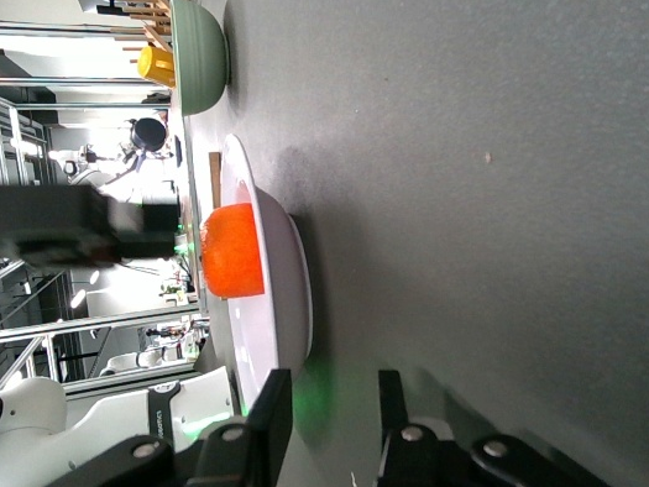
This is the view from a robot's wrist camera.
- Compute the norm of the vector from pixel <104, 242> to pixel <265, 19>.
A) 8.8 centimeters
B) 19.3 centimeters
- B
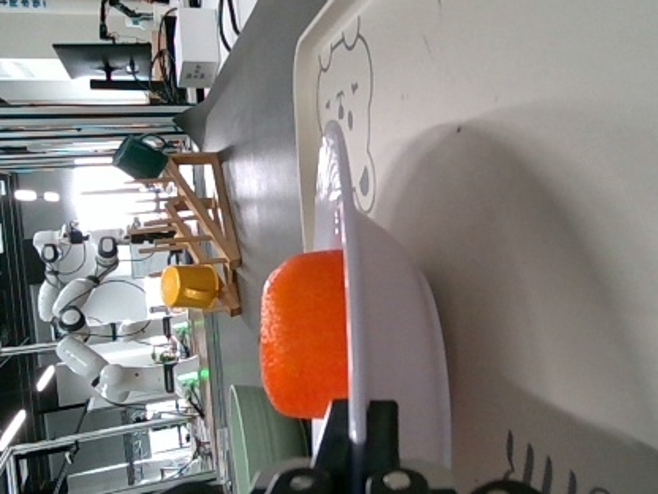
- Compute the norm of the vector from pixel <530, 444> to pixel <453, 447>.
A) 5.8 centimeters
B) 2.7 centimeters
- A
